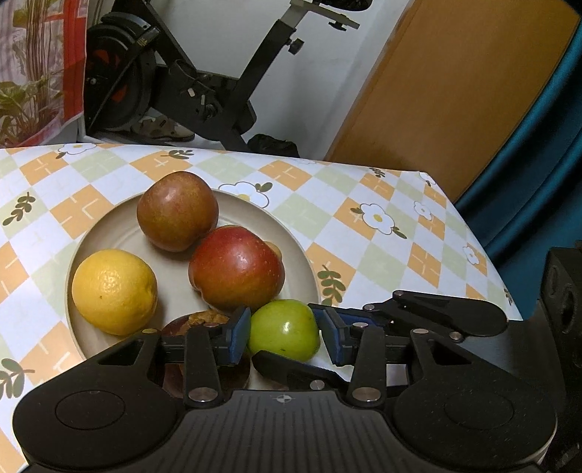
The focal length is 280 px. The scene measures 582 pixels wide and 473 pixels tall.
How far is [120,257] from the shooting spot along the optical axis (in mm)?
143

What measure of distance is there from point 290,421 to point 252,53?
115.3 centimetres

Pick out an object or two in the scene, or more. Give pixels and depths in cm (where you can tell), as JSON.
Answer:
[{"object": "exercise bike", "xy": [171, 70], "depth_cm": 56.3}, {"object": "green apple", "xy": [284, 330], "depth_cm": 15.0}, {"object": "brownish apple", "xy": [177, 211], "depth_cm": 18.3}, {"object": "checked floral cloth", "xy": [383, 234], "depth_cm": 33.9}, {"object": "wooden door", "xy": [457, 81], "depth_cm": 38.3}, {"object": "dark fruit", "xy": [201, 323]}]

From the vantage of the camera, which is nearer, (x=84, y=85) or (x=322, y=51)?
(x=84, y=85)

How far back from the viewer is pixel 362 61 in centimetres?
83.4

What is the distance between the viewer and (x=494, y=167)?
1.537ft

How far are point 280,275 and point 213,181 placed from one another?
0.521ft

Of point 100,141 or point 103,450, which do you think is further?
point 100,141

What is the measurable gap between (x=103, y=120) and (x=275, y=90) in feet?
2.330

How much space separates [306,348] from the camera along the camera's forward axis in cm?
14.9

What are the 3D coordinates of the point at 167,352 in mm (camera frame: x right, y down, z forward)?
(-46, 43, 90)

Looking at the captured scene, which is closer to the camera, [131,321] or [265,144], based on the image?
[131,321]

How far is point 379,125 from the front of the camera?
19.21 inches

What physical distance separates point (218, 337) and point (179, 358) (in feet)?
0.063

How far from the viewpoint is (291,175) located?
35.4 centimetres

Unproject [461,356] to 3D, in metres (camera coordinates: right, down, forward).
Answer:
(0.055, 0.038, 0.071)

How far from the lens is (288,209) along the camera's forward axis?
1.005 ft

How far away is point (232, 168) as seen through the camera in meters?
0.323
